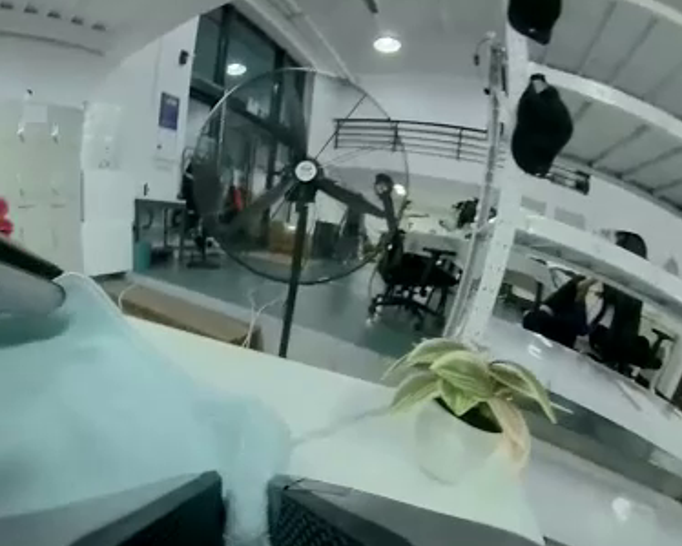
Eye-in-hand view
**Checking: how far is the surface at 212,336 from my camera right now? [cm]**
143.0

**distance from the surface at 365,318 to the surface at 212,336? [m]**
1.172

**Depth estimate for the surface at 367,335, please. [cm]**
180.9

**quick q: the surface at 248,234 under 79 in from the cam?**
Yes.

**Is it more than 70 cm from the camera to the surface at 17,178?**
Yes.

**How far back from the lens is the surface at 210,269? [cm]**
292.4

